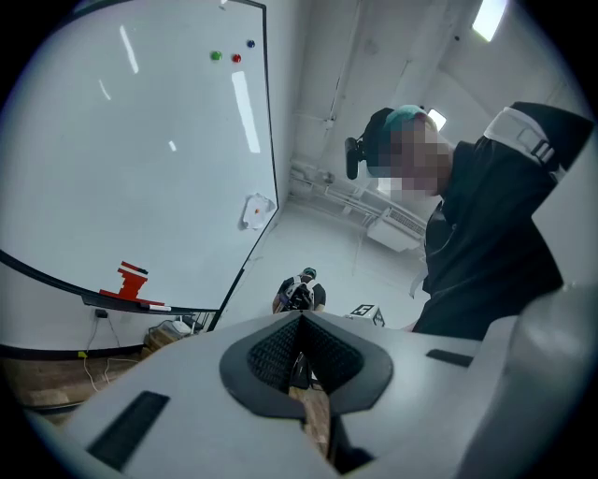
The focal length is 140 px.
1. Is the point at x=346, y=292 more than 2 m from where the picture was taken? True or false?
True.
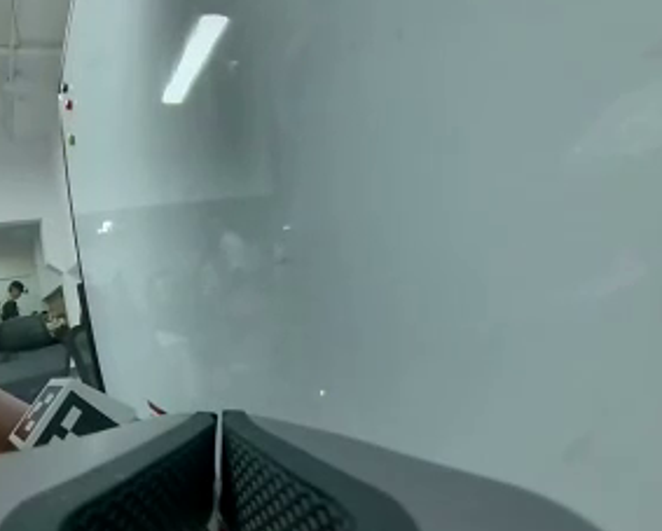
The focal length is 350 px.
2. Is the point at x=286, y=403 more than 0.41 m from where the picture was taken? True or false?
False.
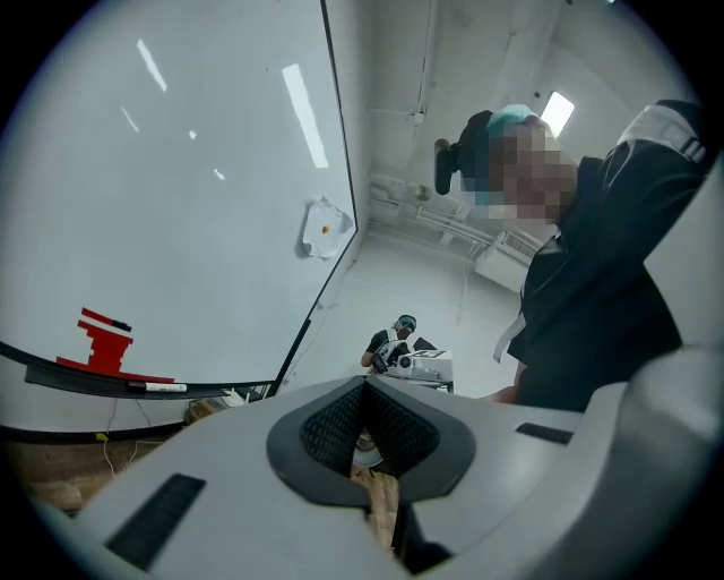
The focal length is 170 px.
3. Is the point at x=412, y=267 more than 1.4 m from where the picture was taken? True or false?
True.
